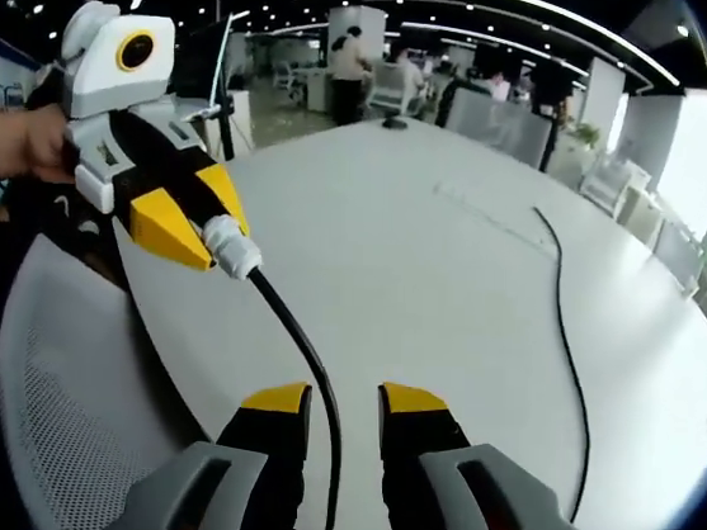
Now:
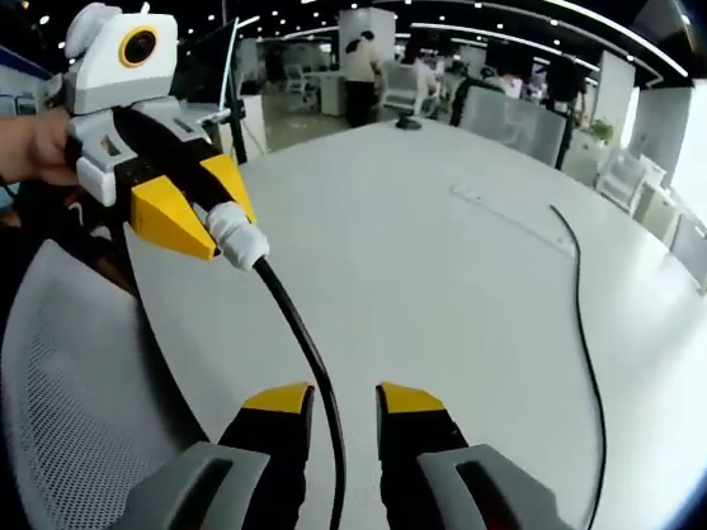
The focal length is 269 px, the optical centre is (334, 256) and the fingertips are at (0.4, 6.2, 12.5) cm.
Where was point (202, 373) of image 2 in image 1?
[196, 370]
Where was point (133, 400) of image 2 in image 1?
[128, 395]
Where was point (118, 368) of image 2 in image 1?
[112, 363]
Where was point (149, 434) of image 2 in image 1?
[145, 429]
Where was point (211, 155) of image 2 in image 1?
[206, 165]
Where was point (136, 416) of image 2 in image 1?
[131, 412]
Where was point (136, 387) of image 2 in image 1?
[130, 383]
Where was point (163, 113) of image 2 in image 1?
[159, 117]
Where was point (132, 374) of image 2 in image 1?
[126, 370]
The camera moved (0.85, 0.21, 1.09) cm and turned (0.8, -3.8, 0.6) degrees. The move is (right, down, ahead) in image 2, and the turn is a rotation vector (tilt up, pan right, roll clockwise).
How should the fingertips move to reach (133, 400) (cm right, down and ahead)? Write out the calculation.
Same point in image 1: (128, 395)
Lens distortion: large, but it mostly cancels out here
Corrected for the turn = (128, 395) rotated by (-0.8, 3.8, -0.6) degrees = (155, 395)
Disparity in x = 155 - 133 = 22 px
Pixels from centre = 155 - 334 = -179 px
Depth = (focal length * move right - pixels from centre * move ahead) / disparity = (269 * 0.85 - (-179) * 1.09) / 22 = (228.65 - (-195.11)) / 22 = 423.76 / 22 = 19.3 cm
Right of the camera: about -21.1 cm
Down from the camera: about 15.2 cm
Offset = (right, down, depth) - fingertips = (-21.1, 15.2, 19.3) - (0.4, 6.2, 12.5) = (-21.5, 9.0, 6.8) cm
Is that point where the fingertips would close? no
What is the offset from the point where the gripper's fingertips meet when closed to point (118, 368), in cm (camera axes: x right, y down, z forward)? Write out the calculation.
Same point in image 1: (112, 363)
Lens distortion: large, but it mostly cancels out here
Corrected for the turn = (112, 363) rotated by (-0.8, 3.8, -0.6) degrees = (140, 364)
Disparity in x = 140 - 118 = 22 px
Pixels from centre = 140 - 334 = -194 px
Depth = (focal length * move right - pixels from centre * move ahead) / disparity = (269 * 0.85 - (-194) * 1.09) / 22 = (228.65 - (-211.46)) / 22 = 440.11 / 22 = 20.0 cm
Right of the camera: about -23.2 cm
Down from the camera: about 12.1 cm
Offset = (right, down, depth) - fingertips = (-23.2, 12.1, 20.0) - (0.4, 6.2, 12.5) = (-23.6, 5.9, 7.5) cm
Is that point where the fingertips would close? no
